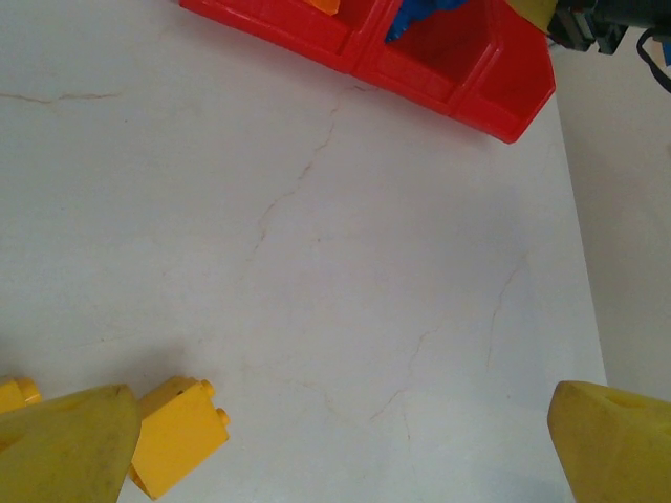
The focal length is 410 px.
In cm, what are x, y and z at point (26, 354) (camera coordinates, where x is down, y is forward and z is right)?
(4.4, 17.1, -13.0)

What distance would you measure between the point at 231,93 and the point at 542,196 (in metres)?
0.449

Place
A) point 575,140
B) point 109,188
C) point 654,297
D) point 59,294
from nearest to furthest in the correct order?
point 59,294, point 109,188, point 654,297, point 575,140

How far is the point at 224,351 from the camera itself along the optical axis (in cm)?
22.8

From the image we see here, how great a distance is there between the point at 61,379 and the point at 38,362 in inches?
0.47

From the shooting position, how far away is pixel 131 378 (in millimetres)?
195

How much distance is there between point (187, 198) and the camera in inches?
8.93

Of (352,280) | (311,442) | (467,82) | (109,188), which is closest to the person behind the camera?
(109,188)

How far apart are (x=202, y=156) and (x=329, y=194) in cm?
9.5

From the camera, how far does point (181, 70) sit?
9.30 inches

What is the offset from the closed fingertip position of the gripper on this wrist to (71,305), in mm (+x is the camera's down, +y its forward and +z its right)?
(-10, 90, -121)

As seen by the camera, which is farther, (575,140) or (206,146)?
(575,140)

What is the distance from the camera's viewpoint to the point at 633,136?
630 mm

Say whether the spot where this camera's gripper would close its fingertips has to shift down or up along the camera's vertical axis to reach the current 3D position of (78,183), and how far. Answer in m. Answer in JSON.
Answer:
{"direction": "up", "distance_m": 0.067}

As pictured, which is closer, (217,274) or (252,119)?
(217,274)

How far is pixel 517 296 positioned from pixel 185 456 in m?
0.390

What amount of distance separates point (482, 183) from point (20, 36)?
39.9cm

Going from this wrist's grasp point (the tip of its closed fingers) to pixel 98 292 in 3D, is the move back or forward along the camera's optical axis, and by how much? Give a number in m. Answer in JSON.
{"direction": "forward", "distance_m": 0.098}

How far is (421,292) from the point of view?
0.348 m

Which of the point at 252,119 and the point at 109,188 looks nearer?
the point at 109,188

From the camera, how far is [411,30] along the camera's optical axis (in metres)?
0.386

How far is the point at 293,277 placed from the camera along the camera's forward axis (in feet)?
0.870

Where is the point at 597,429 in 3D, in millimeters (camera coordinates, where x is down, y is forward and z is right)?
(34, 77, 49)

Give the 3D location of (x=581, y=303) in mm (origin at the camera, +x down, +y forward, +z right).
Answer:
(75, 579, 348)

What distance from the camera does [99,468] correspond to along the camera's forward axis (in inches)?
3.20

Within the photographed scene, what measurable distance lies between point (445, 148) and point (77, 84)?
314mm

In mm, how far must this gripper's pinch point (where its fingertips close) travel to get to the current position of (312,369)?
176
